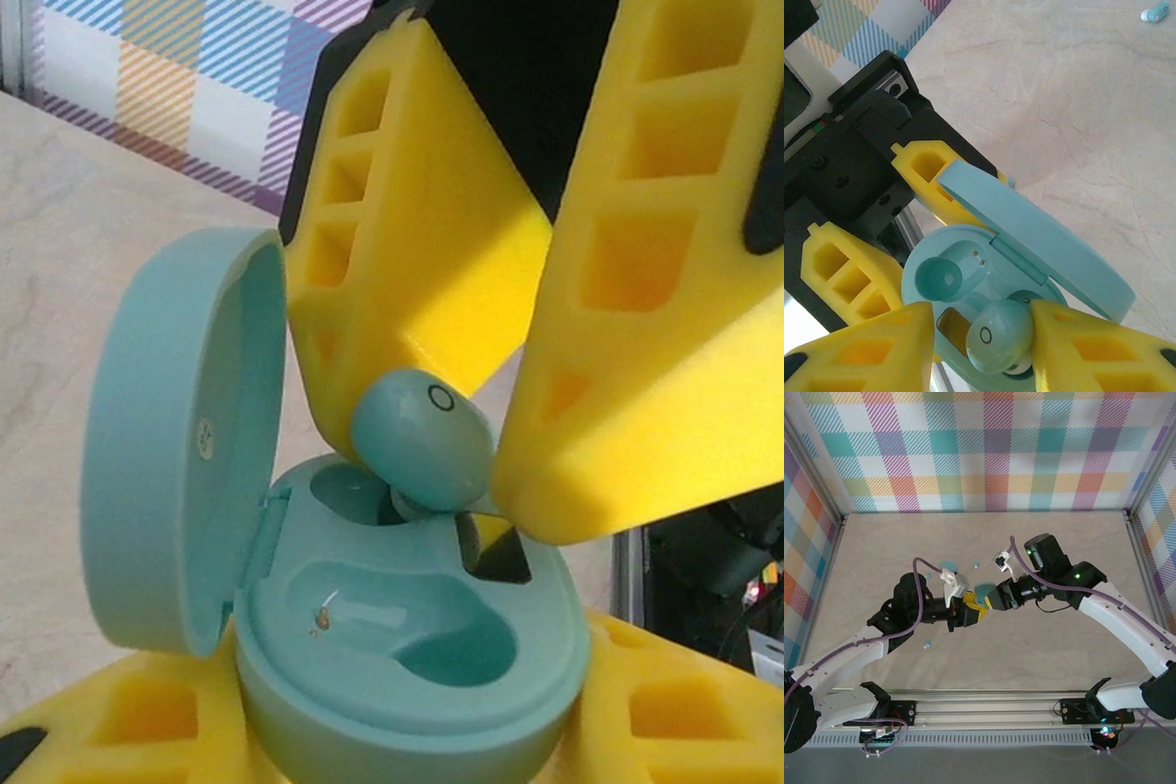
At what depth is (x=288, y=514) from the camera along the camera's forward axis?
8.5cm

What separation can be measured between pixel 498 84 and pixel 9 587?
1.053ft

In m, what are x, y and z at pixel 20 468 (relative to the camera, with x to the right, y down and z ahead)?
(-0.202, 0.041, 0.366)

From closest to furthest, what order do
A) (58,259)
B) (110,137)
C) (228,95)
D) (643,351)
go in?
(643,351) < (58,259) < (228,95) < (110,137)

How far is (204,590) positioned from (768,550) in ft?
1.373

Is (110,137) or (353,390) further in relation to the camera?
(110,137)

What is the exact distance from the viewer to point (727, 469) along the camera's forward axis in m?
0.069

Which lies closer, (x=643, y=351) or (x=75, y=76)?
(x=643, y=351)

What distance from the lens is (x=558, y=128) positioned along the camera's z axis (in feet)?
0.384

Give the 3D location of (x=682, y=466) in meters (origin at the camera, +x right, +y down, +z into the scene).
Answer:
(0.030, 0.008, 0.067)

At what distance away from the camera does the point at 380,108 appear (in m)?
0.103

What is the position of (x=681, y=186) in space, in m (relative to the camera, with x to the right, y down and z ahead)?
(0.026, -0.019, 0.060)

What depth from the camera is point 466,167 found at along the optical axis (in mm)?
102

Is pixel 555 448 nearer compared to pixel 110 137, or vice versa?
pixel 555 448

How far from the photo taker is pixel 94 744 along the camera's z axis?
6.1 centimetres

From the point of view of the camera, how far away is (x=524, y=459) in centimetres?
6.7

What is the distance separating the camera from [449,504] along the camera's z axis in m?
0.086

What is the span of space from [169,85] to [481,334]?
2.393 feet

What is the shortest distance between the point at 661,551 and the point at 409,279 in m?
0.424

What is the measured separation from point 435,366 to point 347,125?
39 millimetres

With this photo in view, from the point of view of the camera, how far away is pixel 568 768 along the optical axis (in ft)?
0.203

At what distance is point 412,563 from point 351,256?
43 mm

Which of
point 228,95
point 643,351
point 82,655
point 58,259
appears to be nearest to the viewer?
point 643,351
